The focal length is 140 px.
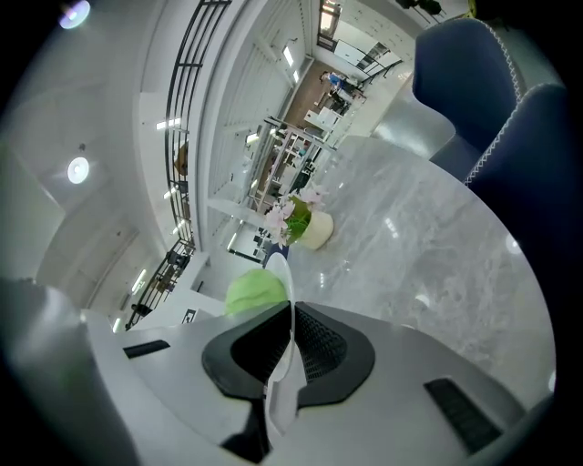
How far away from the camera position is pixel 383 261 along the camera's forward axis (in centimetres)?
17.8

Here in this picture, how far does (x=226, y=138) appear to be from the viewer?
272.2cm

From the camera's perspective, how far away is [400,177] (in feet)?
0.63

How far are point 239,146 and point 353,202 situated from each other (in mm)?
4484

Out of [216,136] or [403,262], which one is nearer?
[403,262]

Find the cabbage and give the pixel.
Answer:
(256, 292)

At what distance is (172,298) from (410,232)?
359.2 centimetres

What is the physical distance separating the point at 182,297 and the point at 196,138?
10.075ft

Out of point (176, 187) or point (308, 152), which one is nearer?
point (308, 152)

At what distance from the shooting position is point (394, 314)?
12.8 centimetres

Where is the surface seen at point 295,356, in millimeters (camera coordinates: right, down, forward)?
(6, 271, 251)

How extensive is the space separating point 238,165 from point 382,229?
2836mm

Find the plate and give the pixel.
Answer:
(280, 274)

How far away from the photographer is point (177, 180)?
2.93 metres

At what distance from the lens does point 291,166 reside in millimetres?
2304

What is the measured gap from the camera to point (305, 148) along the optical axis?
7.261 feet

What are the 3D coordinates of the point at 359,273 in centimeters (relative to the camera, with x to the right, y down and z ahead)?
(11.1, 6.4, 21.4)

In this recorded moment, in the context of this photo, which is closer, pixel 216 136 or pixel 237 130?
pixel 216 136

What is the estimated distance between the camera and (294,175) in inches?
92.18
